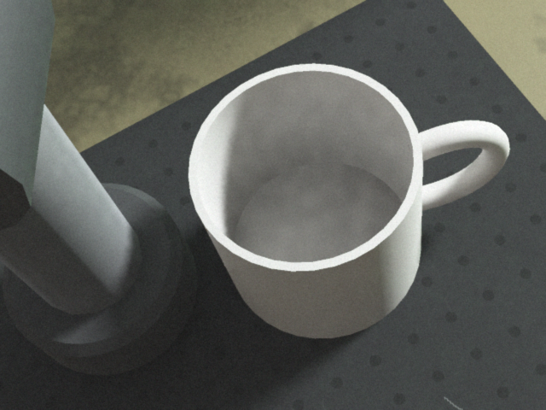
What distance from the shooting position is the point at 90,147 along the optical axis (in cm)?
40.9

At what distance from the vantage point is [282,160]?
14.71 inches

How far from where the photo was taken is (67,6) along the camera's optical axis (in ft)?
1.481

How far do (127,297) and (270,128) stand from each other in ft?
0.291

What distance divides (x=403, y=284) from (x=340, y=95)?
0.079 metres

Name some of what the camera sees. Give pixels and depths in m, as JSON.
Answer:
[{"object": "mug", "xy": [325, 194], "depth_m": 0.375}]

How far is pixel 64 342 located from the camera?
329 mm

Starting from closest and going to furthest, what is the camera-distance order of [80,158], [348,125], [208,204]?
[80,158] < [208,204] < [348,125]

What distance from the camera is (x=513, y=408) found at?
32.8cm

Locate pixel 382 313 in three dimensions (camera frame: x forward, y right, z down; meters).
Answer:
(0.345, 0.044, 0.044)

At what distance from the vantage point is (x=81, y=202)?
0.918 feet

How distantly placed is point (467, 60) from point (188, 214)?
0.486ft

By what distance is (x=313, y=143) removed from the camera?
1.203 ft

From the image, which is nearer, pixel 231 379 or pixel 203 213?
pixel 203 213

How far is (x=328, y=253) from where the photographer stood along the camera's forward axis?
0.363 meters

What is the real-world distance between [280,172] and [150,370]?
0.336 ft

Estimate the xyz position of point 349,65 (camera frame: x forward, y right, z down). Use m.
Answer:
(0.408, 0.036, -0.066)

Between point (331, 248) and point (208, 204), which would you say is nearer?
point (208, 204)
